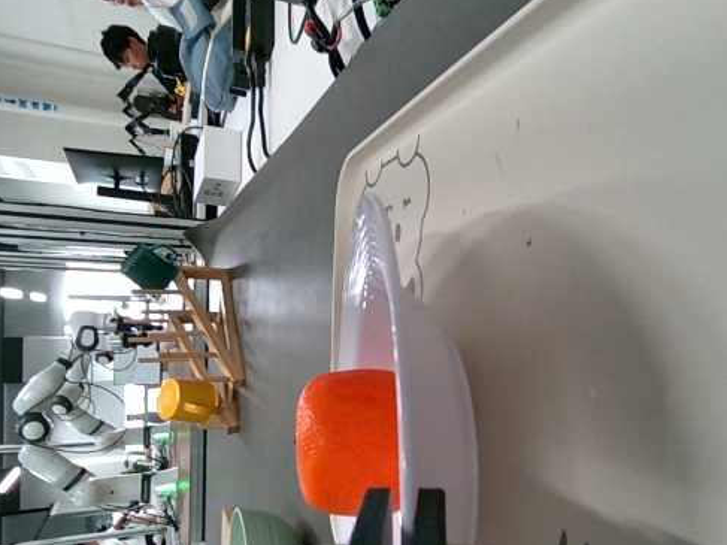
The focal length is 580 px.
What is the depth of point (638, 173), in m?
0.169
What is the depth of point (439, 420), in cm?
16.8
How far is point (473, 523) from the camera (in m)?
0.170
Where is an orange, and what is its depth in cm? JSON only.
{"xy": [345, 423], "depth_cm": 23.0}
